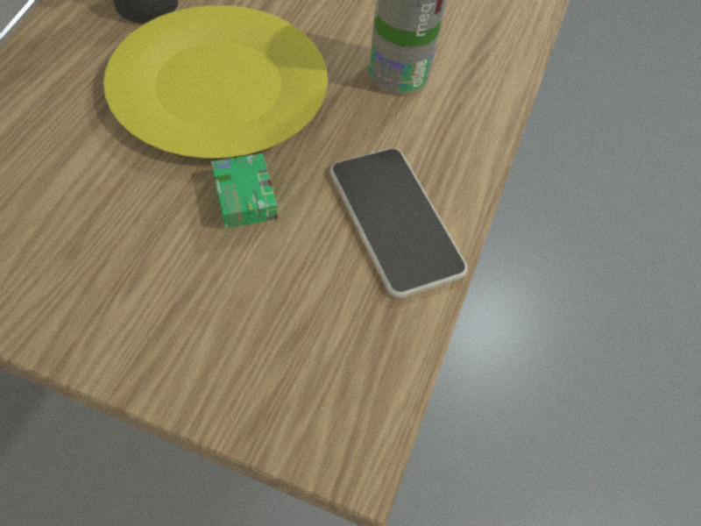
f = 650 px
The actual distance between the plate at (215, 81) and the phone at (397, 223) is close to 249 mm.
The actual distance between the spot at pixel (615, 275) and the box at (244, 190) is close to 1391 mm.
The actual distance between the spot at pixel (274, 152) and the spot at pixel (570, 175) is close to 1459 mm.
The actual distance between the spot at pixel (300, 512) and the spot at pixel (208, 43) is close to 985 mm.
